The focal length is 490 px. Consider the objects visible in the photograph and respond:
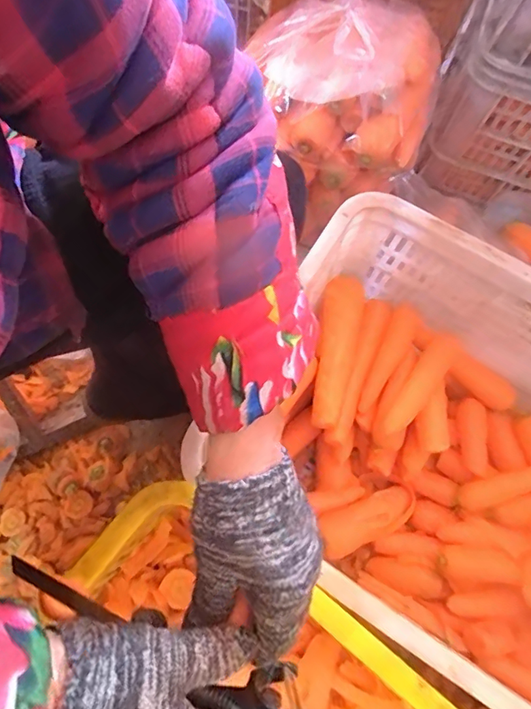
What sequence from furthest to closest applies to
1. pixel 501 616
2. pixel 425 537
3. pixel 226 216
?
pixel 425 537 > pixel 501 616 > pixel 226 216

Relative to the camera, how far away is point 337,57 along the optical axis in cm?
52.0

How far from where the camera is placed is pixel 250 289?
0.27 meters

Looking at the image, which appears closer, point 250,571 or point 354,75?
point 250,571

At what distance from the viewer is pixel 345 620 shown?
1.295 feet

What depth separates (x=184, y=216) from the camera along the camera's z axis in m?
0.25

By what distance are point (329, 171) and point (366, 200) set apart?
0.326 feet

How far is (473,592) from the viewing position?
0.61 m

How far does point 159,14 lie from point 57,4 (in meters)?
0.05

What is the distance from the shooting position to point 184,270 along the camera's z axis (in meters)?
0.26

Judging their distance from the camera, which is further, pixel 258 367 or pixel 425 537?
pixel 425 537

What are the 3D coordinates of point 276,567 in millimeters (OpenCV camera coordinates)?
(5, 115, 277)

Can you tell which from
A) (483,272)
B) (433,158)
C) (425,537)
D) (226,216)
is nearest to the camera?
(226,216)

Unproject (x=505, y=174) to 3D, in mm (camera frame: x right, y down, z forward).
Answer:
(376, -286, 772)

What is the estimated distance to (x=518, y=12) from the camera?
558 mm

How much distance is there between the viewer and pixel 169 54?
20.2 cm

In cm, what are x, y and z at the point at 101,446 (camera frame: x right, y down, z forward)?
(-23.5, 12.8, 68.9)

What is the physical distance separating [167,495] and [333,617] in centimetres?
15.9

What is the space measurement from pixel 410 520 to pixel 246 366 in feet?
1.61

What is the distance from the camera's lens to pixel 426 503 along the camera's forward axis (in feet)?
2.20

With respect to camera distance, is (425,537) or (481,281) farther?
(425,537)

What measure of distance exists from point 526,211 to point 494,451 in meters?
0.40

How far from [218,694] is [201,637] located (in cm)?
4.6
